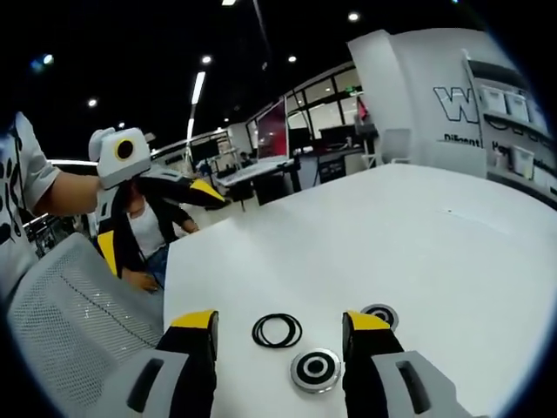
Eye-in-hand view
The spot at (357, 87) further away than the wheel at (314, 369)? Yep.
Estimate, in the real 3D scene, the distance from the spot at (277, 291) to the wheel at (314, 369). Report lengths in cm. About 13.1cm.
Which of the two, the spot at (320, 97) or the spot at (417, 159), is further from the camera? The spot at (320, 97).
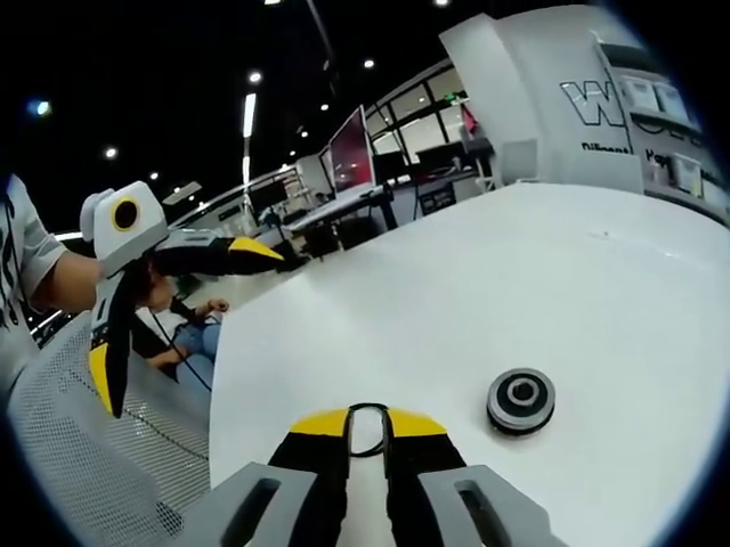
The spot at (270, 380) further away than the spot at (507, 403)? Yep.
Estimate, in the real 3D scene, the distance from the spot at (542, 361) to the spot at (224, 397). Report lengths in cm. About 30.1cm.
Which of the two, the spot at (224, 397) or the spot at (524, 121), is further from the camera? The spot at (524, 121).
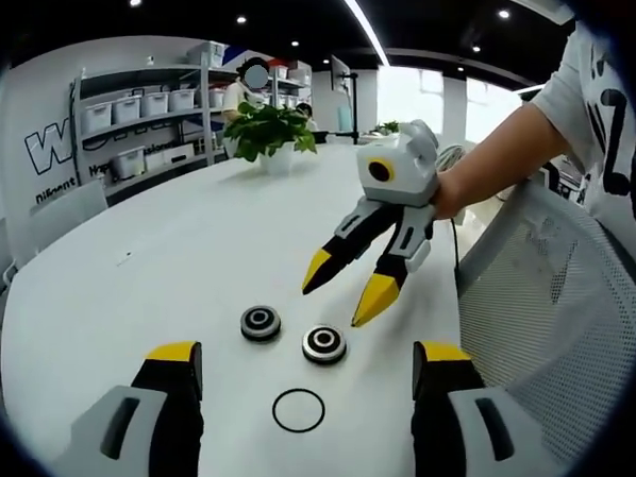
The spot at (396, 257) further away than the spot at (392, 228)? Nope.
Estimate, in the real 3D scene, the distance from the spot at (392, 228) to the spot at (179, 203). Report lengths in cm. About 61.9cm.
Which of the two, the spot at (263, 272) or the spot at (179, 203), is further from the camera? The spot at (179, 203).
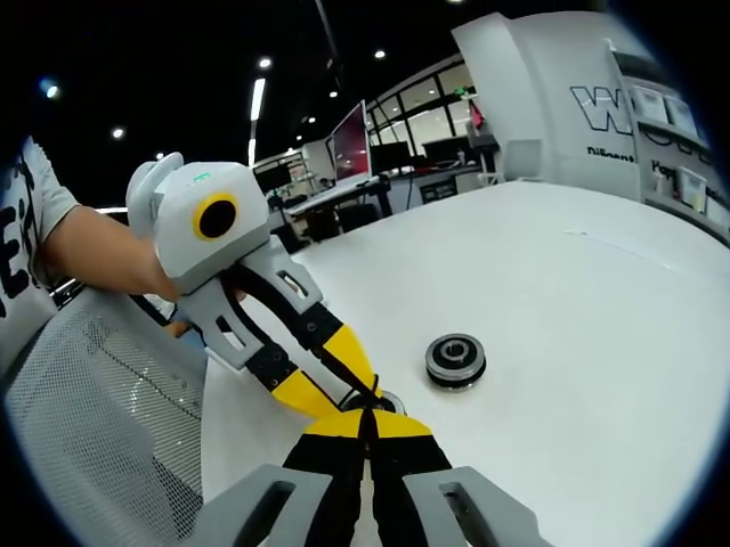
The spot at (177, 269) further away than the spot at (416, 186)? Nope.
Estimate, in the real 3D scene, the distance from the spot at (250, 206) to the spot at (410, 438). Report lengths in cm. About 14.1cm.
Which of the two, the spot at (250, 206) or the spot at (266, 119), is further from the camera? The spot at (266, 119).
